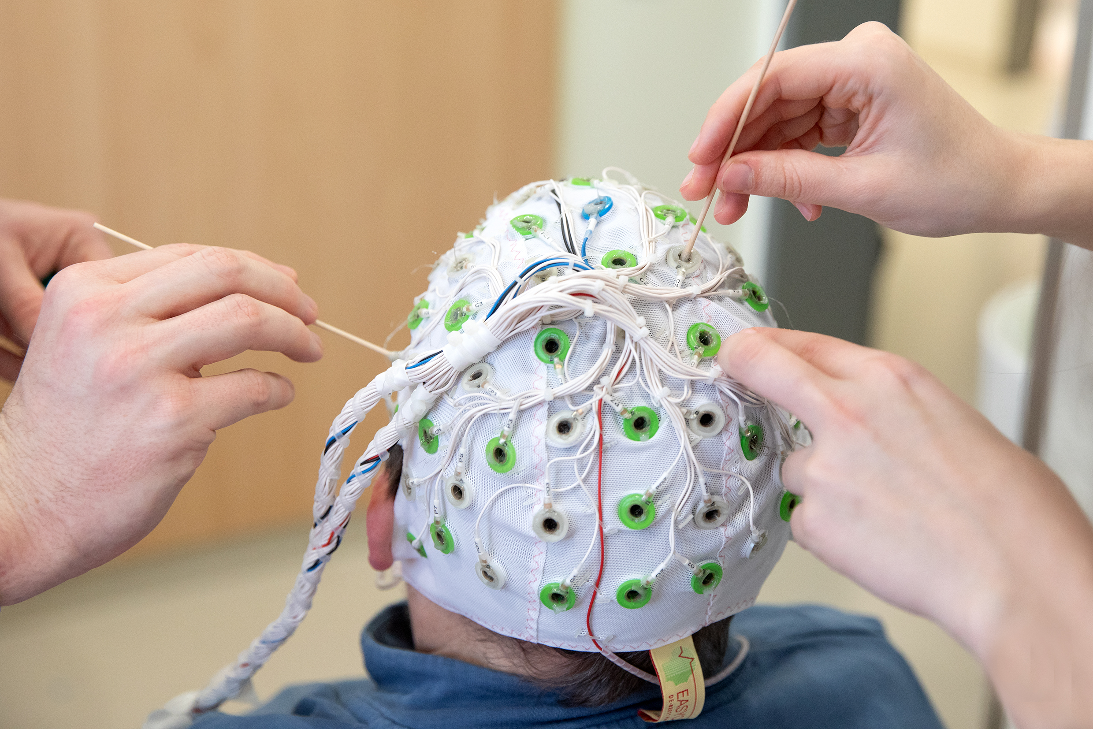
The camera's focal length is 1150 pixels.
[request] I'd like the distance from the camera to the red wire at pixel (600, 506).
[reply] I'd say 46.8 centimeters.
